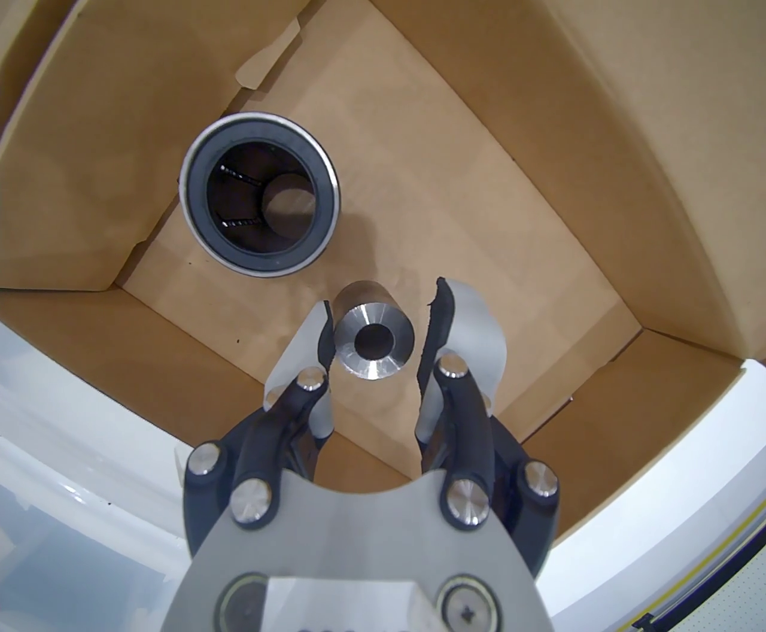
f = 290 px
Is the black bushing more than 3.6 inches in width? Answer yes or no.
No.

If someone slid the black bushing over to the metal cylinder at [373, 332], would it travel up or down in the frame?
Down.

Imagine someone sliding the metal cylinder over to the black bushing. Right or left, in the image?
Left.

